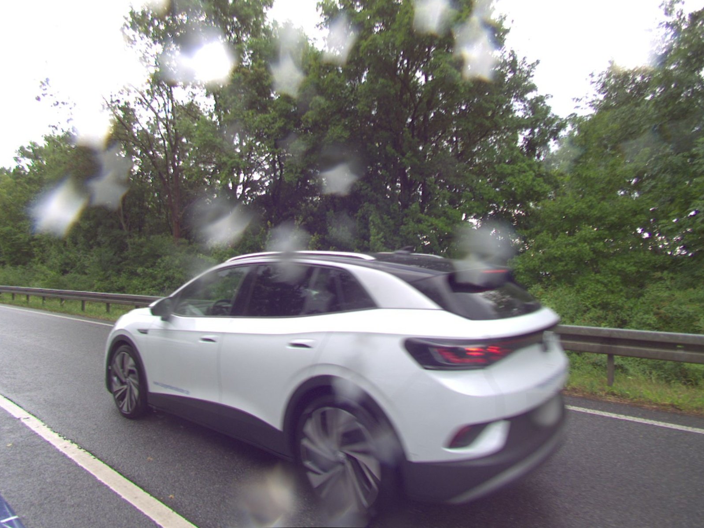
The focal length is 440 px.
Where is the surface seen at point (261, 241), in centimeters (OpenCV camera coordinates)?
(-293, -69, 1391)

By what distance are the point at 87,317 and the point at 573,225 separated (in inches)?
549

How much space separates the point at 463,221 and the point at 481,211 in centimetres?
73

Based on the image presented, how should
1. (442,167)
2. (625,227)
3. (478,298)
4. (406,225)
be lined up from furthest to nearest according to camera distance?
1. (406,225)
2. (442,167)
3. (625,227)
4. (478,298)

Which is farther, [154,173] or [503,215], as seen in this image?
[154,173]

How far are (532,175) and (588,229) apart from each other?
191 centimetres

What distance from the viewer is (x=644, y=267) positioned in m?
9.24

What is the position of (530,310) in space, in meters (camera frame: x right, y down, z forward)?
(0.82, 0.21, 2.10)

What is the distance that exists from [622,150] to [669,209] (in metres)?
6.28

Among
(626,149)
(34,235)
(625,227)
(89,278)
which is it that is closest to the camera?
(625,227)

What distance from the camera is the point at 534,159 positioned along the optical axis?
11.5 metres

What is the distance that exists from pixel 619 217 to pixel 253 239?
34.6 feet

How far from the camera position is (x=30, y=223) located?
29105 millimetres

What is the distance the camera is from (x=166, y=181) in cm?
1970

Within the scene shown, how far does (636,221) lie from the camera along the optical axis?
9396mm

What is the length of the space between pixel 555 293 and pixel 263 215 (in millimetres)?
13733

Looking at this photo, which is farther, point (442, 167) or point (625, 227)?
point (442, 167)

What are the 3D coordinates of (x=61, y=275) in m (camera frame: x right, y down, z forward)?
(-16.97, 0.64, 24.47)

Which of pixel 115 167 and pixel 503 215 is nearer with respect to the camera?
pixel 503 215

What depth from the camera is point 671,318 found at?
1.79 meters

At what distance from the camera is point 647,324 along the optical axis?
6.08 ft

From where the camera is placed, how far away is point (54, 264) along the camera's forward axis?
2423cm

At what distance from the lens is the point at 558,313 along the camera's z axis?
2005 millimetres
